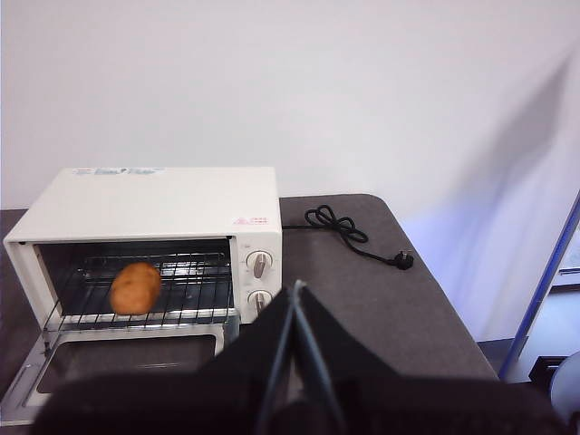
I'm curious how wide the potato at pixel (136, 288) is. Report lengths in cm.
6.5 cm
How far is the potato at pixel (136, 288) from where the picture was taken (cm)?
56.4 cm
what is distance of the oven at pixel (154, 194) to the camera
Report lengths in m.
0.637 m
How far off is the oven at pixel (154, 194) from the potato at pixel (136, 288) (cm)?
15.2 cm
